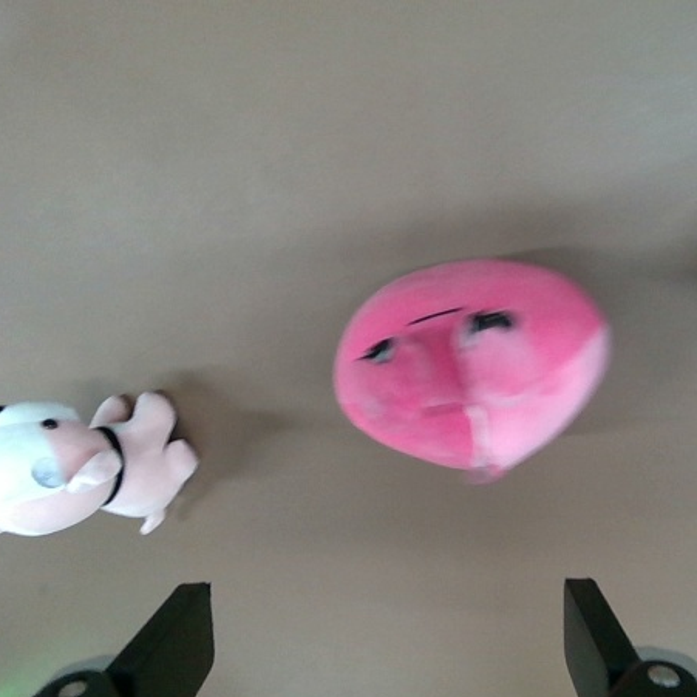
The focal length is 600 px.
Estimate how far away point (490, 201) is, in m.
0.458
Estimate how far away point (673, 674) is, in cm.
10.2
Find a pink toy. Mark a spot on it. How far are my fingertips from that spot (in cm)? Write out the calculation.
Where the fingertips would meet: pixel (389, 591), depth: about 16.4 cm
Pink toy: pixel (472, 359), depth: about 31.5 cm
Ahead = object depth - fingertip depth = 31.5 - 16.4 = 15.1 cm
Right of the fingertips: about 3.4 cm
Down from the fingertips: about -6.7 cm
Total distance = sqrt(ahead^2 + right^2 + down^2) = sqrt(15.1^2 + 3.4^2 + (-6.7)^2) = 16.9 cm
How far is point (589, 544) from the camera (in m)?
0.529
